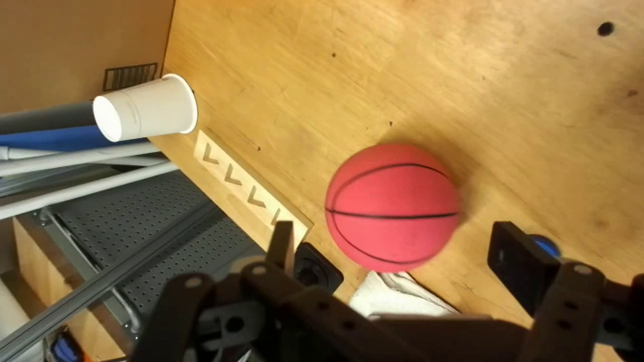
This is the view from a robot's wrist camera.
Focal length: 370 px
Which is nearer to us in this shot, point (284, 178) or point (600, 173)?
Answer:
point (600, 173)
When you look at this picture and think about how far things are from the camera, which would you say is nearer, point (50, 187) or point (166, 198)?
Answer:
point (50, 187)
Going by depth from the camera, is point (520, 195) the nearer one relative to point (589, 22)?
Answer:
no
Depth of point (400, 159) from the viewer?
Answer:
30.3 centimeters
